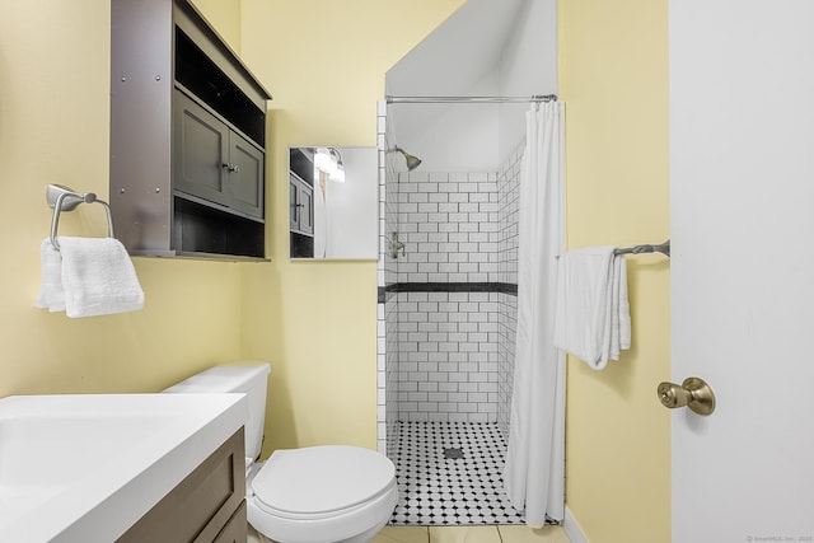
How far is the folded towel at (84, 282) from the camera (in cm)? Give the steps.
Edge pixels: (37, 298), (144, 298)
True span ~ 25.8 cm
Apparent span = 144 - 37 = 107 px
Focal length ~ 380 px
Distance = focal length * true span / apparent span = 380 * 25.8 / 107 = 91.6 cm
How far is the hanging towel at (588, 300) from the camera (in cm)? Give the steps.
Edge pixels: (596, 247), (596, 370)
True span ~ 39.5 cm
Apparent span = 370 - 247 = 123 px
Distance = focal length * true span / apparent span = 380 * 39.5 / 123 = 122.0 cm
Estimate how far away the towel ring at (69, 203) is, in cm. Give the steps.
Edge pixels: (50, 225), (113, 225)
True span ~ 16.0 cm
Apparent span = 113 - 50 = 63 px
Distance = focal length * true span / apparent span = 380 * 16.0 / 63 = 96.5 cm
